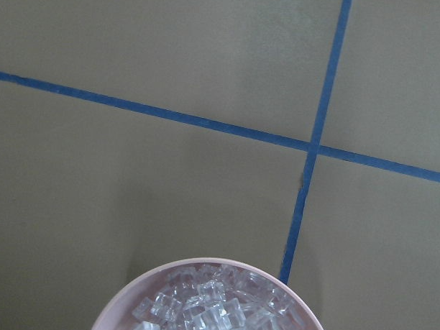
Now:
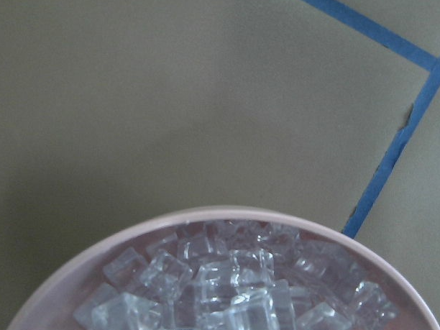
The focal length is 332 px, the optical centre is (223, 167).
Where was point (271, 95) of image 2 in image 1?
[215, 188]
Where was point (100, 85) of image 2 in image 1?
[116, 206]
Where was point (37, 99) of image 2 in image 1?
[83, 222]
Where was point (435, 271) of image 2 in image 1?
[355, 277]
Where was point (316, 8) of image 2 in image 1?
[228, 134]
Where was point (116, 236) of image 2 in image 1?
[129, 285]
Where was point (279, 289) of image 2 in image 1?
[228, 302]
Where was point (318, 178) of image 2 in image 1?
[257, 231]
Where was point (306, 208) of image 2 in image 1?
[254, 252]
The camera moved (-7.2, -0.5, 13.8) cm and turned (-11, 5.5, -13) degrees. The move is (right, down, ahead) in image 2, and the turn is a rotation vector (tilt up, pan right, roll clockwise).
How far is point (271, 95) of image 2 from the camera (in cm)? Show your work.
In image 1: (215, 188)
Lens distortion: small
With the camera's turn undone = (215, 188) rotated by (11, -5.5, 13) degrees = (186, 118)
Parallax in x = 186 - 271 = -85 px
Pixels from centre = 186 - 223 = -37 px
Depth = (focal length · move right - pixels from centre · move ahead) / parallax = (332 · (-7.2) - (-37) · 13.8) / (-85) = (-2390.4 - (-510.6)) / (-85) = -1879.8 / (-85) = 22.1 cm
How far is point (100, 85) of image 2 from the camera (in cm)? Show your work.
In image 1: (116, 206)
Lens distortion: small
With the camera's turn undone = (116, 206) rotated by (11, -5.5, 13) degrees = (80, 113)
Parallax in y = 113 - 85 = 28 px
Pixels from centre = 113 - 167 = -54 px
Depth = (focal length · move down - pixels from centre · move ahead) / parallax = (332 · (-0.5) - (-54) · 13.8) / 28 = (-166 - (-745.2)) / 28 = 579.2 / 28 = 20.7 cm
